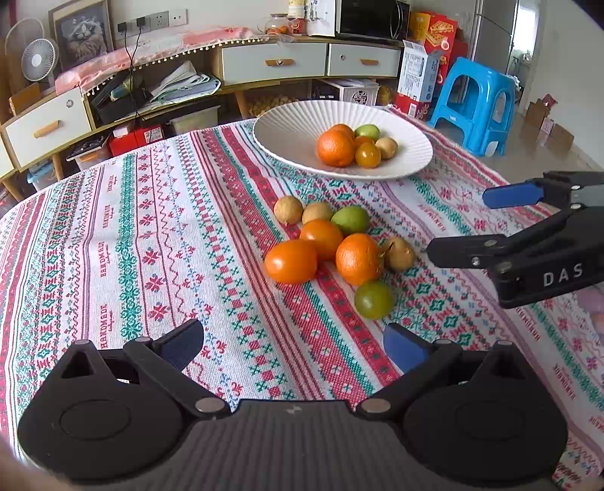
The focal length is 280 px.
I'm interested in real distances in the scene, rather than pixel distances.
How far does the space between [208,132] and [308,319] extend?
311 millimetres

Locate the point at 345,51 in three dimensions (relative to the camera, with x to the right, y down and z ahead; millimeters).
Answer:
(241, -960, 1031)

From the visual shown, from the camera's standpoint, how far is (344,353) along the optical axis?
17.5 cm

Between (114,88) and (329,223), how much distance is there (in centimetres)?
101.0

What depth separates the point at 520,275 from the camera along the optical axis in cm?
8.3

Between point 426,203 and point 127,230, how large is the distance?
311 millimetres

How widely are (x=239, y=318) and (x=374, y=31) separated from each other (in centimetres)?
143.3

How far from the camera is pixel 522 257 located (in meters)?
0.088

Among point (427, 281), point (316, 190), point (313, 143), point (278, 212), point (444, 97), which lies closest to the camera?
point (427, 281)

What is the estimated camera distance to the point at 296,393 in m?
0.153

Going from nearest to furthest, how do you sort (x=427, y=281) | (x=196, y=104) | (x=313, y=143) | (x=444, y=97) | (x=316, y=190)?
1. (x=427, y=281)
2. (x=316, y=190)
3. (x=313, y=143)
4. (x=196, y=104)
5. (x=444, y=97)

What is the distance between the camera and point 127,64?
2.273ft

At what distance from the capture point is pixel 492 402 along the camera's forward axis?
0.051m

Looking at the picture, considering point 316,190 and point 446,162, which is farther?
point 446,162

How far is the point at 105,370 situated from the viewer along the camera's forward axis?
65 millimetres

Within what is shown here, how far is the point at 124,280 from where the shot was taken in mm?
203

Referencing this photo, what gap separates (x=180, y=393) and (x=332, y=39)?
140.5 centimetres

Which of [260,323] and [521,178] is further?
[521,178]

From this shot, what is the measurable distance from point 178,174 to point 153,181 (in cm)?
3.4

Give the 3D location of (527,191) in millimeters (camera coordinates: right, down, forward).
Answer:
(181, -52, 157)

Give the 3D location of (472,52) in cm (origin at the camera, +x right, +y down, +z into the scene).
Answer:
(102.6, -118.1, 103.3)

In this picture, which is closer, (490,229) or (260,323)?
(260,323)

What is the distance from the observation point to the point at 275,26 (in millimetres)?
974
